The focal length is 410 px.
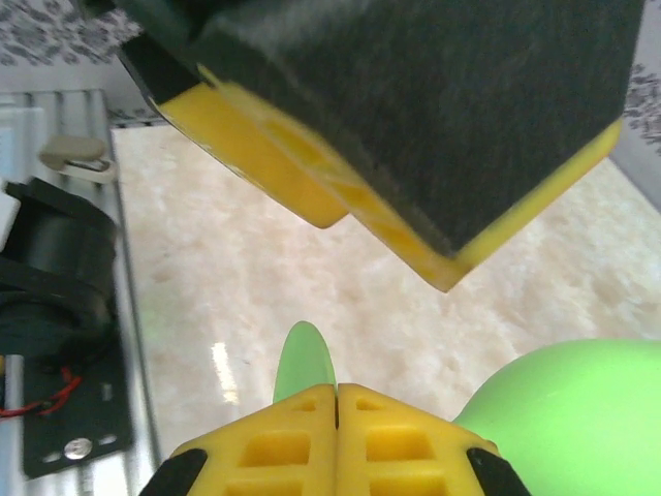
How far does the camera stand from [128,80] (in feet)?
1.63

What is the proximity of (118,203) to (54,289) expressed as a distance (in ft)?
0.72

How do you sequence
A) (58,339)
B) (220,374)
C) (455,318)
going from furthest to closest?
(455,318) > (220,374) > (58,339)

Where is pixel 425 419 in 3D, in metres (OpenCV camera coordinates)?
(0.017, 0.030, 0.073)

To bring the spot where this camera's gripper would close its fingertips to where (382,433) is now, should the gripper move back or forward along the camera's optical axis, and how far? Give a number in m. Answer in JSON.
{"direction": "back", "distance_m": 0.023}

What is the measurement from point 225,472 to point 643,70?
0.80 metres

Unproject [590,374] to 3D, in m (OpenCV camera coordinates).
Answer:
(0.087, 0.041, 0.134)

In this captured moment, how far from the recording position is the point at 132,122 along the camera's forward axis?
1.712 feet

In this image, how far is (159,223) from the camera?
1.342 feet

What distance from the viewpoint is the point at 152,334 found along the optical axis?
34.7 centimetres

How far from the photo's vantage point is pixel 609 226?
552 mm

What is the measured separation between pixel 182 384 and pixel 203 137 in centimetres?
27.6

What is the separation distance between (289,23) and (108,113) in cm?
56.6

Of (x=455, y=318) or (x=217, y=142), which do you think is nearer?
(x=217, y=142)

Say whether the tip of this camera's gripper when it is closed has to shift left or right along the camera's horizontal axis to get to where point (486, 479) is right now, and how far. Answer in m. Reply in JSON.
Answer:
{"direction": "right", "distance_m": 0.021}

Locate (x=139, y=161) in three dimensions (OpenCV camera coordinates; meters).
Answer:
(-0.211, -0.100, 0.446)

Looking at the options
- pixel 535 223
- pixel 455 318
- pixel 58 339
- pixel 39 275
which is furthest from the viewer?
pixel 535 223

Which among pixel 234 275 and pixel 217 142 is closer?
pixel 217 142

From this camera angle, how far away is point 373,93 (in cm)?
3.8

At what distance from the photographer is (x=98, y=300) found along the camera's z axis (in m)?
0.24

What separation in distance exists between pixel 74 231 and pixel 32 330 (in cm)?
6.0

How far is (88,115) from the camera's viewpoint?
0.47m

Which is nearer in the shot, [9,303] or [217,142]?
[217,142]

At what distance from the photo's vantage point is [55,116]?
1.507 feet

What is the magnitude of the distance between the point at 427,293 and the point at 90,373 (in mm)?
316

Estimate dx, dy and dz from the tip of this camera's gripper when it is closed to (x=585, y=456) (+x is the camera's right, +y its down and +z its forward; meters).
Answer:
(0.074, 0.025, 0.025)

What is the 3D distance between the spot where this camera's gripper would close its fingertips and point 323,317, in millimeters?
298
